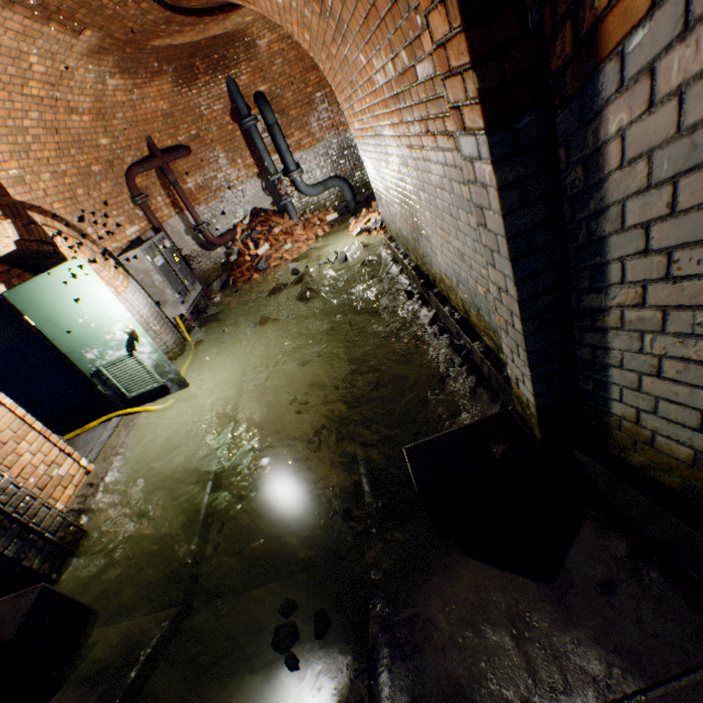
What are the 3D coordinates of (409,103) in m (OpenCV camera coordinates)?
(0.38, -1.65, 2.34)

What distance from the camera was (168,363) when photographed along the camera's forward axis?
493 cm

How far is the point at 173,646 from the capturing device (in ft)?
8.48

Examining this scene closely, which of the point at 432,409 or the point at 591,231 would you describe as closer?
the point at 591,231

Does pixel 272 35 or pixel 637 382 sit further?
pixel 272 35

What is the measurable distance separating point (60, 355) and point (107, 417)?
1.13m

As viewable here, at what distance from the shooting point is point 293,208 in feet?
31.2

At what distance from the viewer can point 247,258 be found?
28.7ft

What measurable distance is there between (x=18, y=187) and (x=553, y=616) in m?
6.73

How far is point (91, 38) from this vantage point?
4848 millimetres

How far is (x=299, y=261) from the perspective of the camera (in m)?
8.12

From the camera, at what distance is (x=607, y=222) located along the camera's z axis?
1085mm

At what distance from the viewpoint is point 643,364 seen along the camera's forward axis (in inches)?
47.3

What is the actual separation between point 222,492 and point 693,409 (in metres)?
3.96

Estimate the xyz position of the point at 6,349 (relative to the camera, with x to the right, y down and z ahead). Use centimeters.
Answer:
(-482, -2, 491)

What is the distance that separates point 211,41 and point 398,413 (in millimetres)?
8156

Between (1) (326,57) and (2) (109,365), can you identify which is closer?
(1) (326,57)

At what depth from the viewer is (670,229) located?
2.92 ft

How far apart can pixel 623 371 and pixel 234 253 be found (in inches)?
358

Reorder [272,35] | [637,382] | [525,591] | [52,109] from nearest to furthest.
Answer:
[637,382] → [525,591] → [52,109] → [272,35]

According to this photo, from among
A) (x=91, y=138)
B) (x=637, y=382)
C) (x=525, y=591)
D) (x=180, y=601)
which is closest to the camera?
(x=637, y=382)

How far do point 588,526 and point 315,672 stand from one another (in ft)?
5.34

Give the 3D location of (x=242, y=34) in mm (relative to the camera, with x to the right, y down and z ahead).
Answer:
(-2229, -6462, 7168)
